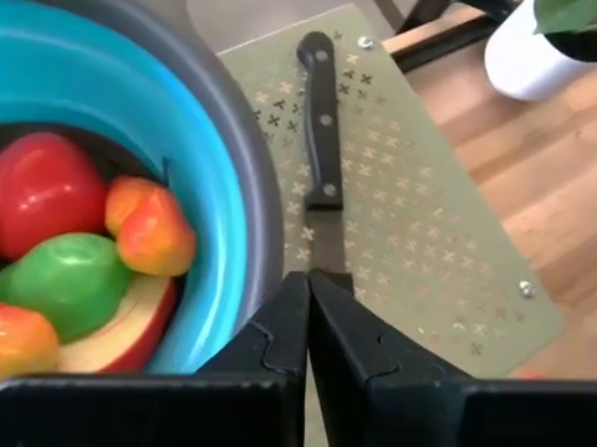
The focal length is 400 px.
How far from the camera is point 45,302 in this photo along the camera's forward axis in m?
0.14

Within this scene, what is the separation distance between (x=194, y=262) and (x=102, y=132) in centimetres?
7.9

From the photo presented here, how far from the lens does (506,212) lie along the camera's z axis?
0.43 m

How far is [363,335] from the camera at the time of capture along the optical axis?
71 millimetres

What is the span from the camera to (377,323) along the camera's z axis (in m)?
0.08

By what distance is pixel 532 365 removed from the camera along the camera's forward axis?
1.276 feet

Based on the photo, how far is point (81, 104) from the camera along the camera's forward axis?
17.0 centimetres

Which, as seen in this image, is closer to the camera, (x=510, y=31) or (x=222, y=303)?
(x=222, y=303)

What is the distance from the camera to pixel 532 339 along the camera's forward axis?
226mm

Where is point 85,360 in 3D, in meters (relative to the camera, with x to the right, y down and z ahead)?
(-0.075, 0.048, 0.134)

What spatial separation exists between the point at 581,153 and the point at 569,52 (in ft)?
0.43

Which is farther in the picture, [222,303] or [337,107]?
[337,107]

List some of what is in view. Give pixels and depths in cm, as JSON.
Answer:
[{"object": "blue bowl", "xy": [228, 186], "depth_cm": 14.5}]

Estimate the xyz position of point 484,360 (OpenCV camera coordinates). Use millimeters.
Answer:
(97, 72, 217)

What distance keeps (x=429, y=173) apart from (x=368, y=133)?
0.138ft

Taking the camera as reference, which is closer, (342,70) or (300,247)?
(300,247)

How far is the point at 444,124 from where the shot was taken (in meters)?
0.44

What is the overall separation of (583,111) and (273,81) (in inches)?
16.91
